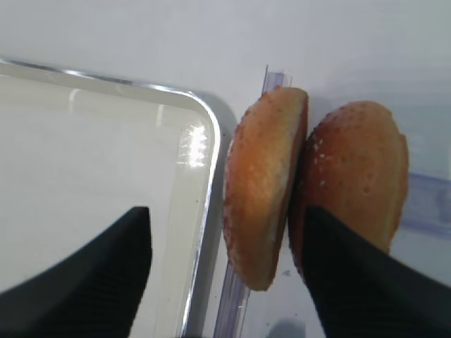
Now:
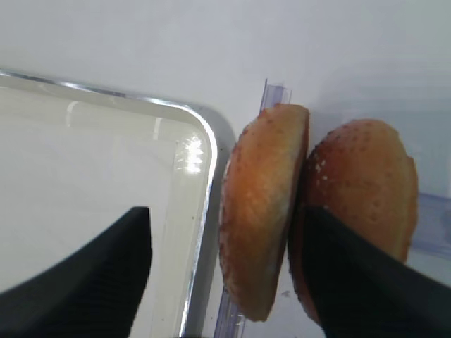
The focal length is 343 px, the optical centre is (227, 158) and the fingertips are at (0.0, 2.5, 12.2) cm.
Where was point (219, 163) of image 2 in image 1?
[222, 148]
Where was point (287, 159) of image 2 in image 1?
[286, 135]
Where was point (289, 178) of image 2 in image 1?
[288, 152]
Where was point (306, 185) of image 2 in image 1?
[305, 163]
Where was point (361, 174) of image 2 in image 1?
[356, 150]
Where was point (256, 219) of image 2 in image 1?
[257, 191]
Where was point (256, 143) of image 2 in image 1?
[257, 121]
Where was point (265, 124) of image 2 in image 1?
[266, 105]
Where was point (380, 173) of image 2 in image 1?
[374, 148]
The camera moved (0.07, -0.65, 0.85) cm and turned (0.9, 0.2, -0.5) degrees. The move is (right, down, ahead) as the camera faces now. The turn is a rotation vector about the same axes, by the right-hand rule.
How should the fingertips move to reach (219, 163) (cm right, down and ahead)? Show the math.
Match in image 1: (222, 148)
Lens distortion: small
Corrected for the turn = (222, 148) rotated by (-0.9, -0.2, 0.5) degrees = (221, 153)
Parallax in y = 153 − 163 = -10 px
Pixels from centre = 153 − 158 = -5 px
Depth = (focal length × move down − pixels from centre × move ahead) ÷ parallax = (343 × (-0.65) − (-5) × 0.85) ÷ (-10) = (-222.95 − (-4.25)) ÷ (-10) = -218.7 ÷ (-10) = 21.9 cm
Right of the camera = (x − centre x) × depth ÷ focal length = (219 − 227) × 21.9 ÷ 343 = -0.5 cm
Down from the camera = (y − centre y) × depth ÷ focal length = (163 − 158) × 21.9 ÷ 343 = 0.3 cm
Offset = (right, down, depth) − fingertips = (-0.5, 0.3, 21.9) − (0.0, 2.5, 12.2) = (-0.5, -2.2, 9.7) cm
Is that point where the fingertips would close? no
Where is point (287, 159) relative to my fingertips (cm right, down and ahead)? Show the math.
Match in image 1: (286, 135)
Lens distortion: small
Corrected for the turn = (286, 135) rotated by (-0.9, -0.2, 0.5) degrees = (285, 141)
Parallax in y = 141 − 159 = -18 px
Pixels from centre = 141 − 158 = -17 px
Depth = (focal length × move down − pixels from centre × move ahead) ÷ parallax = (343 × (-0.65) − (-17) × 0.85) ÷ (-18) = (-222.95 − (-14.45)) ÷ (-18) = -208.5 ÷ (-18) = 11.6 cm
Right of the camera = (x − centre x) × depth ÷ focal length = (287 − 227) × 11.6 ÷ 343 = 2.0 cm
Down from the camera = (y − centre y) × depth ÷ focal length = (159 − 158) × 11.6 ÷ 343 = 0.0 cm
Offset = (right, down, depth) − fingertips = (2.0, 0.0, 11.6) − (0.0, 2.5, 12.2) = (2.0, -2.5, -0.6) cm
Is that point where the fingertips would close? no
